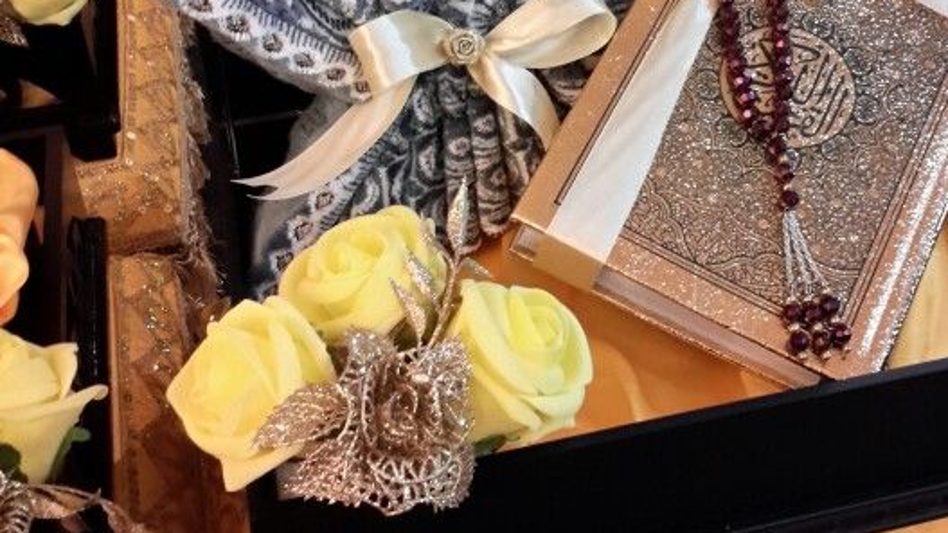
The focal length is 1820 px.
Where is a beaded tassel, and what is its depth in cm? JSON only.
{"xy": [776, 150], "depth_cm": 79.7}
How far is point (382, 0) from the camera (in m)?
0.779
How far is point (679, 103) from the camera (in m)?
0.806
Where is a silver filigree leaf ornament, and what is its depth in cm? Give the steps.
Location: (394, 429)
Endpoints: (344, 505), (454, 339)
Apparent size = sqrt((454 - 344)^2 + (505 - 339)^2) = 199 px
True size: about 6.9 cm
Distance from the camera = focal length * true size / apparent size = 1820 * 6.9 / 199 = 63.1 cm
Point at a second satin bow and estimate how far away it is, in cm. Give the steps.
Location: (439, 45)
Endpoints: (241, 182), (605, 6)
Apparent size = sqrt((605 - 241)^2 + (182 - 6)^2) = 404 px
True size: about 17.4 cm
Distance from the camera = focal length * true size / apparent size = 1820 * 17.4 / 404 = 78.4 cm
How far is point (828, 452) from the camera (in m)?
0.704
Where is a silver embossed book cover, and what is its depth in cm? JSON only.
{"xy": [839, 139], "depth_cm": 80.6}
